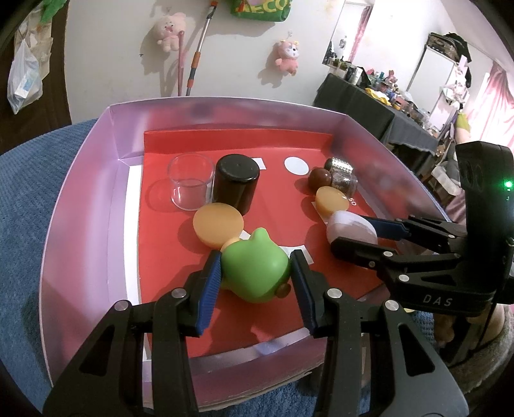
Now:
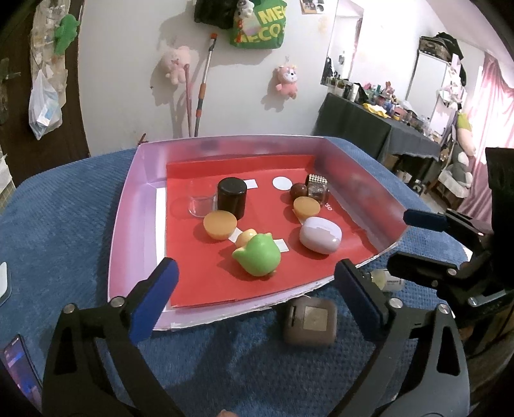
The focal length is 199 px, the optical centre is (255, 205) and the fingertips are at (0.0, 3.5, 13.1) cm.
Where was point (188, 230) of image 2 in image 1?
[170, 230]
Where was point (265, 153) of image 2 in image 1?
[272, 126]
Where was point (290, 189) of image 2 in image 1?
[308, 174]
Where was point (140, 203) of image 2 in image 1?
[107, 186]
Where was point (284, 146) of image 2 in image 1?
[295, 119]
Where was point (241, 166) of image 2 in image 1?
[243, 140]
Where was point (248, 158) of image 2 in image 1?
[251, 131]
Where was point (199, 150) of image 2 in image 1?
[189, 115]
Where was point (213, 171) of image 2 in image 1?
[206, 144]
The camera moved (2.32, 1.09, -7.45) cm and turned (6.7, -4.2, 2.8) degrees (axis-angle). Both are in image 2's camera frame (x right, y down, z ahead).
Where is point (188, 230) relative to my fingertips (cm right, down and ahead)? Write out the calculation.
In image 1: (170, 230)
Lens distortion: small
With the camera's turn undone = (170, 230) rotated by (-6.7, 4.2, -2.8) degrees = (187, 257)
Shift in y = 257 - 230 = 27 px
Pixels from centre = 257 - 205 = 52 px
Depth = (focal length * move down - pixels from centre * move ahead) / shift = (199 * 1.09 - 52 * (-7.45)) / 27 = (216.91 - (-387.4)) / 27 = 604.31 / 27 = 22.4 cm
Right of the camera ~ -7.9 cm
Down from the camera ~ 3.0 cm
From the fingertips = (right, down, depth) - fingertips = (-7.9, 3.0, 22.4) - (0.0, 3.5, 13.1) = (-7.9, -0.5, 9.3) cm
If I closed now, would that point be between the fingertips? no
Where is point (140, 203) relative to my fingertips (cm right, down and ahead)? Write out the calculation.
In image 1: (107, 186)
Lens distortion: large, but it mostly cancels out here
With the camera's turn undone = (107, 186) rotated by (-6.7, 4.2, -2.8) degrees = (129, 216)
Shift in y = 216 - 203 = 13 px
Pixels from centre = 216 - 205 = 11 px
Depth = (focal length * move down - pixels from centre * move ahead) / shift = (199 * 1.09 - 11 * (-7.45)) / 13 = (216.91 - (-81.95)) / 13 = 298.86 / 13 = 23.0 cm
Right of the camera ~ -15.0 cm
Down from the camera ~ -0.3 cm
From the fingertips = (right, down, depth) - fingertips = (-15.0, -0.3, 23.0) - (0.0, 3.5, 13.1) = (-15.0, -3.8, 9.9) cm
If I closed now, would that point be between the fingertips? no
